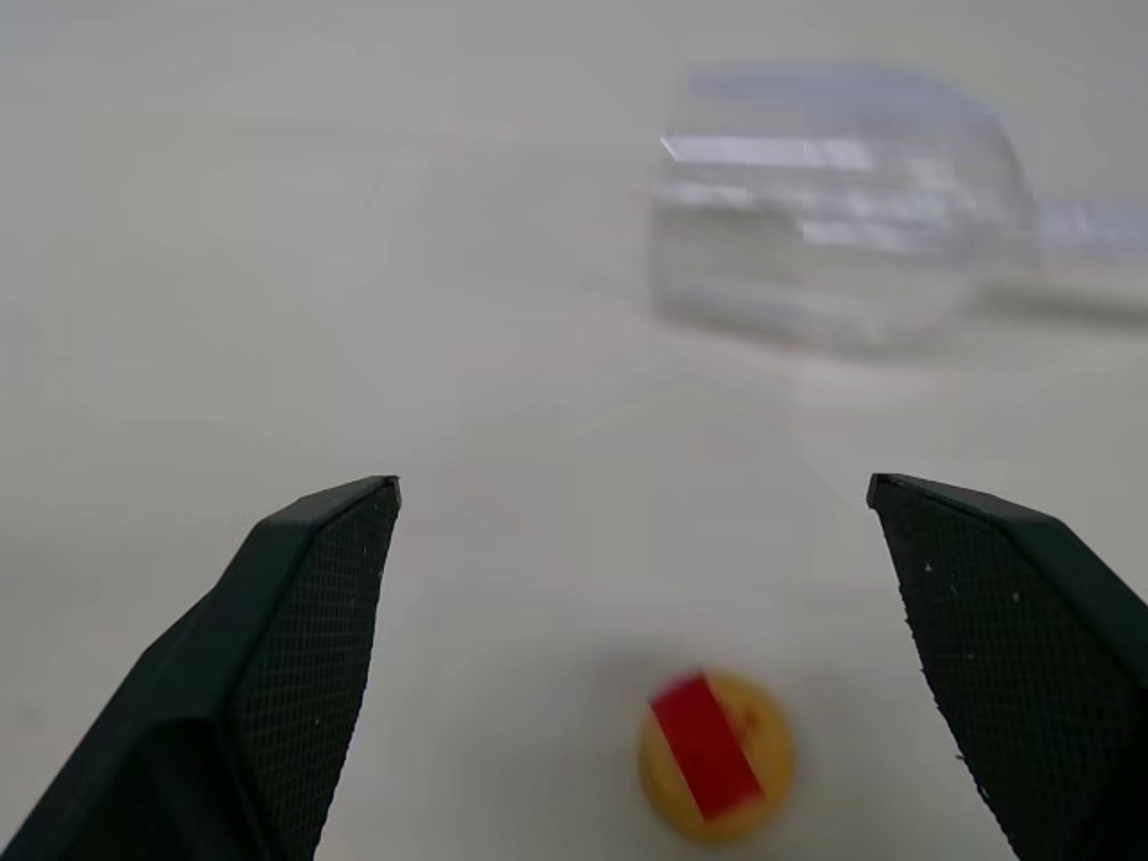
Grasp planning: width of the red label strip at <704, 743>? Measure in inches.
approx. 0.5in

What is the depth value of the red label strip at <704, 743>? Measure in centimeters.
approx. 13.3cm

